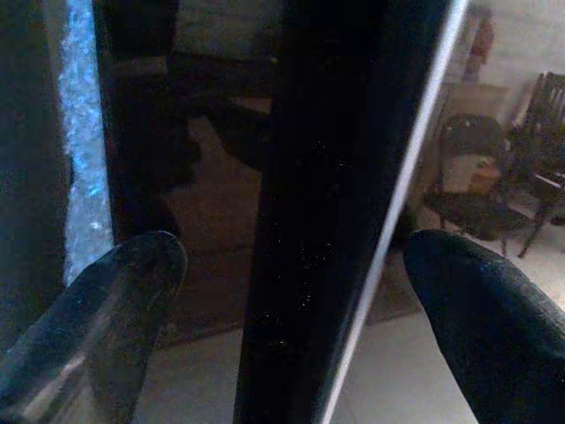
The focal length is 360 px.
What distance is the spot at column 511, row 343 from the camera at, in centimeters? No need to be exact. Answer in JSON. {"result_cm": 6}
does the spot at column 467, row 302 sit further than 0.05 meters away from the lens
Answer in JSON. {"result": true}
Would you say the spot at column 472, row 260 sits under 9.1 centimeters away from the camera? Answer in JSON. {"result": true}
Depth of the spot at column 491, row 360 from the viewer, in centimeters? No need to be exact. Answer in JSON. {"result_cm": 7}
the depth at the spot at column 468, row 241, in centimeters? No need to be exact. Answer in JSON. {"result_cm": 7}
